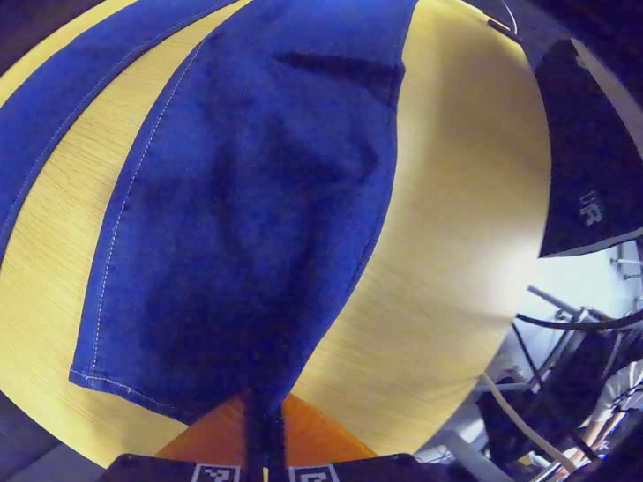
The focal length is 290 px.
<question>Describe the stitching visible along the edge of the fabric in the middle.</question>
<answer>A line of pale stitching runs along the edge of the fabric.</answer>
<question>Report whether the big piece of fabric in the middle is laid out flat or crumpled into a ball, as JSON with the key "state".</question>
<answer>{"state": "laid out flat"}</answer>
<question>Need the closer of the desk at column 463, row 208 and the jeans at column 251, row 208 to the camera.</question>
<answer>the jeans</answer>
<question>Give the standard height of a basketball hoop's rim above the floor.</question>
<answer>10 feet (about 3.05 m)</answer>
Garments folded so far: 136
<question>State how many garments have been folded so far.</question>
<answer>So far, 136 garments have been folded.</answer>
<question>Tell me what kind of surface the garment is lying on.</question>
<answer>It is lying on a light, yellowish tabletop with a wood-grain look.</answer>
